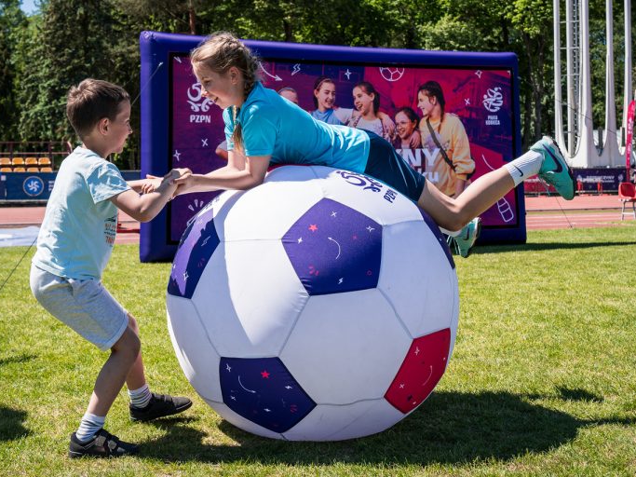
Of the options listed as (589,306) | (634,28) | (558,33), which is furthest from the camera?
(634,28)

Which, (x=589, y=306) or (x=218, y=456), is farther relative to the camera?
(x=589, y=306)

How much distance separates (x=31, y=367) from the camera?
5.48 metres

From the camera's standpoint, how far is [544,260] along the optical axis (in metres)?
10.9

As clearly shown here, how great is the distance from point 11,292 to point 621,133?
4051 centimetres

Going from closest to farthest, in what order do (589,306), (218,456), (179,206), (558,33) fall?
(218,456) → (589,306) → (179,206) → (558,33)

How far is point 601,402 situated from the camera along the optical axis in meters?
4.31

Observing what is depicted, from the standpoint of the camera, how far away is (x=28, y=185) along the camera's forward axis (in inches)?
1113

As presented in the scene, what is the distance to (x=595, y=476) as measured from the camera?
3205mm

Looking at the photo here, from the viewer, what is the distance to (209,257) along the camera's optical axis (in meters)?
3.65

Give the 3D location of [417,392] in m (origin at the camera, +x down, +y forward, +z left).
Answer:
(0.80, 3.76, -0.51)

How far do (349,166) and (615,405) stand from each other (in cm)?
207

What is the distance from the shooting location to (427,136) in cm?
1195

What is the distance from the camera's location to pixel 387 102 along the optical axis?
11685 millimetres

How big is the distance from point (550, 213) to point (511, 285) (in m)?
15.4

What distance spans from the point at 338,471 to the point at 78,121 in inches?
85.2

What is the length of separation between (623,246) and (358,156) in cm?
996

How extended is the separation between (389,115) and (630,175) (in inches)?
1024

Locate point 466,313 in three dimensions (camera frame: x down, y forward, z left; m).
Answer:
(0.73, 7.10, -1.44)

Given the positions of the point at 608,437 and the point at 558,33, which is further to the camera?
the point at 558,33

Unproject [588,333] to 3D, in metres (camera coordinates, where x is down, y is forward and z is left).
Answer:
(0.79, 6.14, -2.28)

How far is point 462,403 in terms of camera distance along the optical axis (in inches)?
171

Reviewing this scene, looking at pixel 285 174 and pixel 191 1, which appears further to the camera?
pixel 191 1
